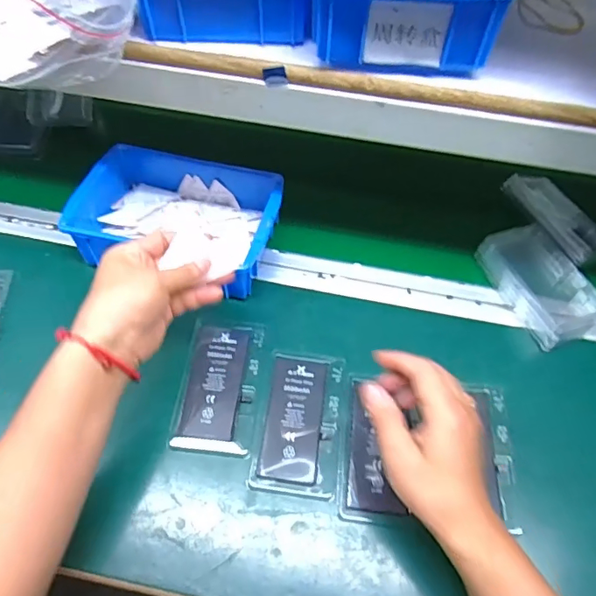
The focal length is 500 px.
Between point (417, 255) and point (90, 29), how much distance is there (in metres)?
0.40

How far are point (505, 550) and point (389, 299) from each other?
0.895 feet

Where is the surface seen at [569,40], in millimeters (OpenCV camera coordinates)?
(224, -212, 413)

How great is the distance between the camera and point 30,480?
0.34 metres

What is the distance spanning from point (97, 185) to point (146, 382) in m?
0.22

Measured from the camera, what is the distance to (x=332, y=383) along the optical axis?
1.551 feet

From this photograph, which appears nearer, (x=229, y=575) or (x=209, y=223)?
(x=229, y=575)

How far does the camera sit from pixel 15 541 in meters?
0.33

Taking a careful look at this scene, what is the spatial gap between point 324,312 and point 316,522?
0.20 m

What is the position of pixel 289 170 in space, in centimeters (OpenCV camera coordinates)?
(-1.5, -21.4, 84.4)

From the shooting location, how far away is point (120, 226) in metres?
0.54

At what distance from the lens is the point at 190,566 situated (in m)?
0.40

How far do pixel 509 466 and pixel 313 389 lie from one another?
183 millimetres

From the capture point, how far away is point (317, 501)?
1.399ft

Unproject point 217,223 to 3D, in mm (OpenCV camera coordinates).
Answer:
(-86, -80, 539)

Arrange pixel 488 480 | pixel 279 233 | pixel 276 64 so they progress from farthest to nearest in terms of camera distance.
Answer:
pixel 279 233 → pixel 488 480 → pixel 276 64

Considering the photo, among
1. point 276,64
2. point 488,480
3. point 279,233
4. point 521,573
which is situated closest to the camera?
point 521,573

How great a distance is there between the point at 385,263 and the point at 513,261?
144mm

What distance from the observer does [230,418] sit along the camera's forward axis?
459mm

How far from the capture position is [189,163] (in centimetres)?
56.7

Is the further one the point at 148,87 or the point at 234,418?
the point at 234,418

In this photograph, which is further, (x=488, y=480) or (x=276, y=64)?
(x=488, y=480)

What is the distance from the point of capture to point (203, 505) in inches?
16.80
